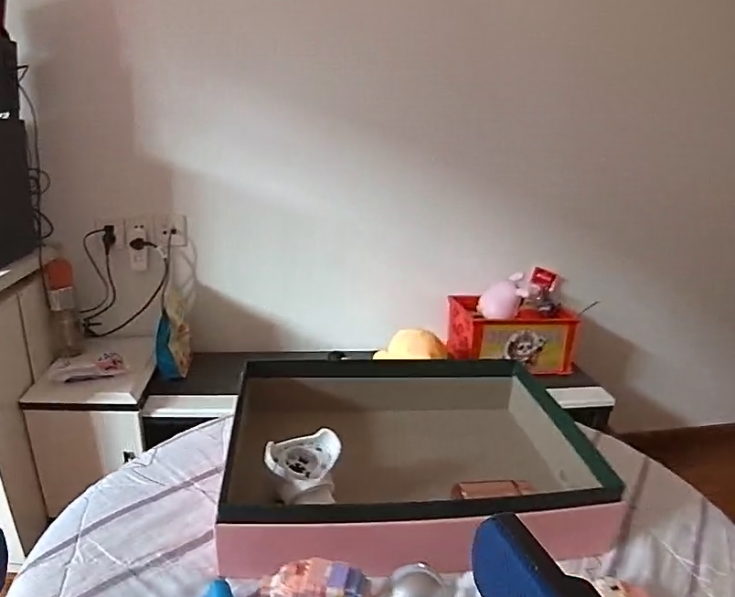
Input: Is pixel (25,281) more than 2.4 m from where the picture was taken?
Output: No
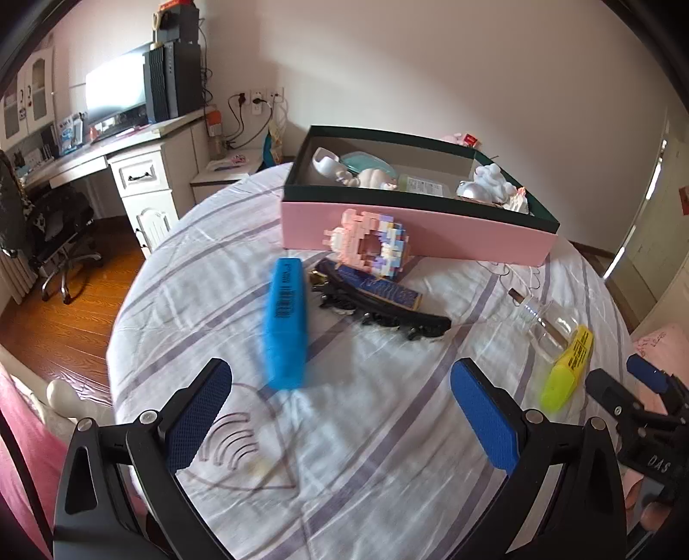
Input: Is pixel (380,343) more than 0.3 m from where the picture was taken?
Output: No
